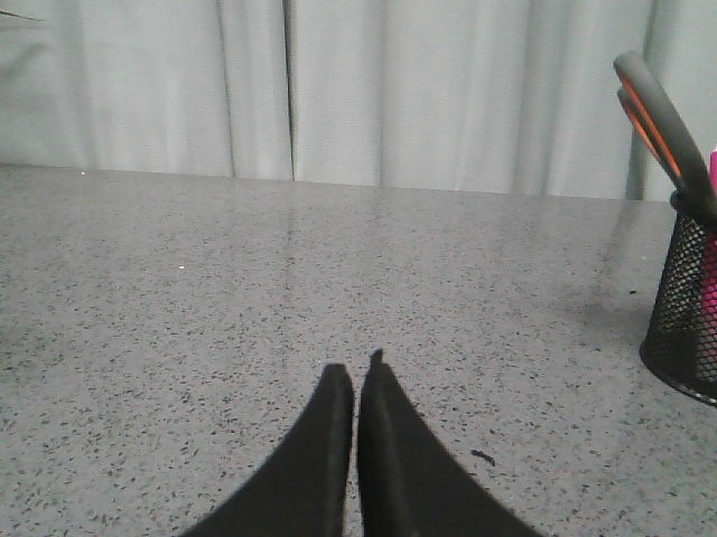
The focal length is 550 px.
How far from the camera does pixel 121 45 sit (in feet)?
1.984

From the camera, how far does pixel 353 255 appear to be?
17.53 inches

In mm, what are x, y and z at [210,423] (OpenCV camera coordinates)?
(-67, 79, 248)

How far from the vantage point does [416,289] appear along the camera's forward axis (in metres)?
0.392

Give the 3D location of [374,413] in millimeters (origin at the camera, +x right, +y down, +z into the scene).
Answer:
(3, 28, 91)

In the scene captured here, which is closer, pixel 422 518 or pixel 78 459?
pixel 422 518

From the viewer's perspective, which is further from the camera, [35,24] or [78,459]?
[35,24]

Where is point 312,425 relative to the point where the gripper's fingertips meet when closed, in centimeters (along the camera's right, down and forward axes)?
(-0.7, -0.5, -3.0)

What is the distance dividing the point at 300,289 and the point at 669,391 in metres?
0.227

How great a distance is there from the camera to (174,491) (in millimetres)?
212

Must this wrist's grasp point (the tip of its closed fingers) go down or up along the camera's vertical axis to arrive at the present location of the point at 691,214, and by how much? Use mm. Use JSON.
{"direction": "up", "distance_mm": 49}

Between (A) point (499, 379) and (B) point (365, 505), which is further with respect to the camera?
(A) point (499, 379)

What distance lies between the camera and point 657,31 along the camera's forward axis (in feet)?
2.015

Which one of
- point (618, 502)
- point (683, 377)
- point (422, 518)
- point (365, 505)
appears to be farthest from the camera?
point (683, 377)

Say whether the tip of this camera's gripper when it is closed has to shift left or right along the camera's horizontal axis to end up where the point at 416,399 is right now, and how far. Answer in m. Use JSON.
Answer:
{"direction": "right", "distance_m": 0.028}

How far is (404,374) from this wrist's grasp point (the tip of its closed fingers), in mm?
180

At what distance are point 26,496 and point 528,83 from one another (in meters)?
0.589

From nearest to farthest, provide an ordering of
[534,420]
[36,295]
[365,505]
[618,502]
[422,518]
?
[422,518] < [365,505] < [618,502] < [534,420] < [36,295]

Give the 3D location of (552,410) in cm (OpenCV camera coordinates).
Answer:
(9.4, 8.0, 27.0)

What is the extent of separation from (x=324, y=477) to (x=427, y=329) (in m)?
0.270

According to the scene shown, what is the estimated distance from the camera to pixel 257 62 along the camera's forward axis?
605mm

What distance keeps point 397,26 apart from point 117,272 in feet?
1.315

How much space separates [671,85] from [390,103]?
310 mm

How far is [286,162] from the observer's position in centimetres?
64.9

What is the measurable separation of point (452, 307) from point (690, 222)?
0.147 meters

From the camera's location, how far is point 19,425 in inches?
9.53

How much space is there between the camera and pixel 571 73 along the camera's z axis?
1.976 ft
